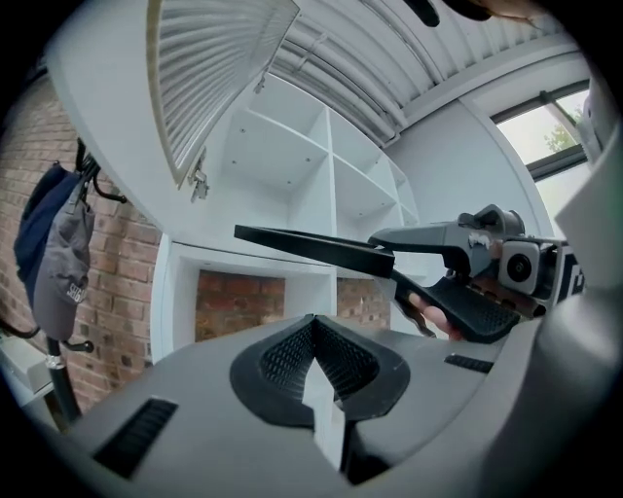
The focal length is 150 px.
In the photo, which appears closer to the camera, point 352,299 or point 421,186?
point 352,299

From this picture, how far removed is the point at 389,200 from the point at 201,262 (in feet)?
2.345

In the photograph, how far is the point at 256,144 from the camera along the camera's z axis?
1.173 ft

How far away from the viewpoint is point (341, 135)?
2.029ft

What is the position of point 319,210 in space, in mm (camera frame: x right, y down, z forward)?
(18, -96, 385)

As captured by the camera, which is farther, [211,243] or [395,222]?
[395,222]

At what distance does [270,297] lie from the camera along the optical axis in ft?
1.703

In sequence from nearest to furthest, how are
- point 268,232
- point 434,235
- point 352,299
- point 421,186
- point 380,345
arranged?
point 380,345
point 434,235
point 268,232
point 352,299
point 421,186

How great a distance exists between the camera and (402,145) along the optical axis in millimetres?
1288

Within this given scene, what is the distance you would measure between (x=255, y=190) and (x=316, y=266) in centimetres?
39.3

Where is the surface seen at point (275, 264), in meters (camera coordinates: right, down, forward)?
(-0.061, 0.029, 0.239)

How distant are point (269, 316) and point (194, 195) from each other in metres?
0.458

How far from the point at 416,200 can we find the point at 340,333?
1458 mm

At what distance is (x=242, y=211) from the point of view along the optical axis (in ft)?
1.517

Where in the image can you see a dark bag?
[33, 221]

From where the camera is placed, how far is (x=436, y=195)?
98.2 cm

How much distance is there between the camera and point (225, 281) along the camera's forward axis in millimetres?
442

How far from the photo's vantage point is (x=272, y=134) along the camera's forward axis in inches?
13.08
